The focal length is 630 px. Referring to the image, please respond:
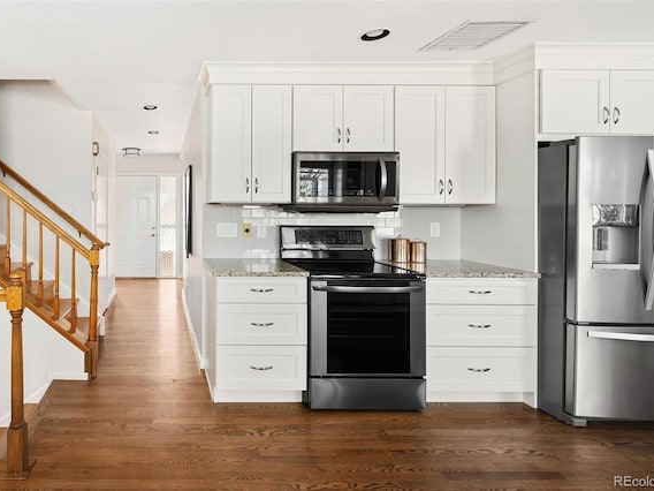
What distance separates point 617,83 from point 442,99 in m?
1.07

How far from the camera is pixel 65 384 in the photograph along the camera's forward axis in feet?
14.6

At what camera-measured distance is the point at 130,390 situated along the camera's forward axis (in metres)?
4.24

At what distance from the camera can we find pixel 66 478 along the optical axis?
275 cm

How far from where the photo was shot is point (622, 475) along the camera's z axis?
284 centimetres

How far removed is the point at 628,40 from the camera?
368 cm

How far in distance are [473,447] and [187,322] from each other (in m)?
4.55

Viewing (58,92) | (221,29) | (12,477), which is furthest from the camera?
(58,92)

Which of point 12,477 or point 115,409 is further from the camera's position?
point 115,409

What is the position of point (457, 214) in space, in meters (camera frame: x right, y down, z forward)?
(0.98, -0.23, 4.73)

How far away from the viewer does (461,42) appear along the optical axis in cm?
366

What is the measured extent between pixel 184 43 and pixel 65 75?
138 centimetres

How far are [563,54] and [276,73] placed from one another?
179 centimetres

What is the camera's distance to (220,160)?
13.7 ft

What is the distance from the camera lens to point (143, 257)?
11495mm

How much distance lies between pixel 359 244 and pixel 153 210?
7679 millimetres

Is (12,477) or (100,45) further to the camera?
(100,45)

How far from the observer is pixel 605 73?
12.5 feet

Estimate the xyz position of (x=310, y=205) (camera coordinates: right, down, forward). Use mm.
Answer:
(-111, -263, 4159)

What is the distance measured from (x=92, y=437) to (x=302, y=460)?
1.16 meters

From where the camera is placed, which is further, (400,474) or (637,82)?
(637,82)

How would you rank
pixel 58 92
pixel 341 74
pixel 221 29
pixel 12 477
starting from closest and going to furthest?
1. pixel 12 477
2. pixel 221 29
3. pixel 341 74
4. pixel 58 92

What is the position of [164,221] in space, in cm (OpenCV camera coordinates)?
(-298, -43, 1148)
